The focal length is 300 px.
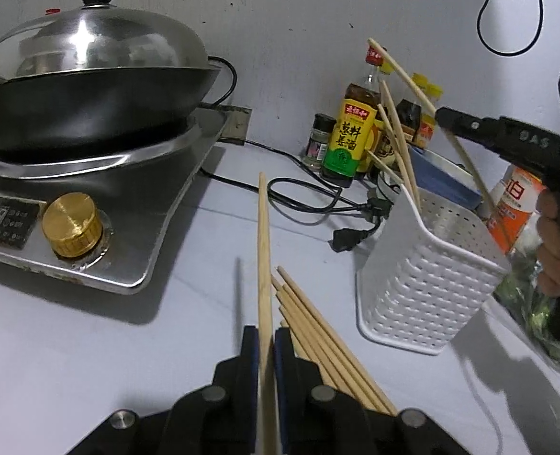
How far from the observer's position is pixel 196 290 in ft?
0.796

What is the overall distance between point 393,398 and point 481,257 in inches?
5.10

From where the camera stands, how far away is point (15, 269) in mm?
196

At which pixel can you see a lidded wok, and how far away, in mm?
(98,86), 170 mm

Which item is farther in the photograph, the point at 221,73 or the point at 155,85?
the point at 221,73

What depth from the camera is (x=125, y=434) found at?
0.053 metres

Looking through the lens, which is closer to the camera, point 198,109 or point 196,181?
point 196,181

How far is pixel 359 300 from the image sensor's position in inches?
10.65

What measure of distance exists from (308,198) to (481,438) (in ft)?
1.276

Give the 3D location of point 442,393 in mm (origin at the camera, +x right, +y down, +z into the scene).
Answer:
(151, 144, 205)

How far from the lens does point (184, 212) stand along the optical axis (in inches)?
13.29

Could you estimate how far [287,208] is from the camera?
403 millimetres

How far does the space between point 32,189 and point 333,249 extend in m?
0.324

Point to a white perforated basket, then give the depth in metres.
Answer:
(424, 288), 0.201 metres

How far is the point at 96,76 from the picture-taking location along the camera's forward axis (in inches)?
6.36

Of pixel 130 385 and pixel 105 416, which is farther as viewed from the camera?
pixel 130 385

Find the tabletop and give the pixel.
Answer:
(3, 364)

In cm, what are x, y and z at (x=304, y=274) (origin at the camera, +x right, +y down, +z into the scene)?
(2.5, 4.7, 29.7)

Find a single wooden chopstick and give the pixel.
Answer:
(263, 268)

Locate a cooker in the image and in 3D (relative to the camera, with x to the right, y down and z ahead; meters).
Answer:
(84, 201), at (-0.119, -0.019, 0.151)

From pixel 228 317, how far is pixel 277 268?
0.267 ft

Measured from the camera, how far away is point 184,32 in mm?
258
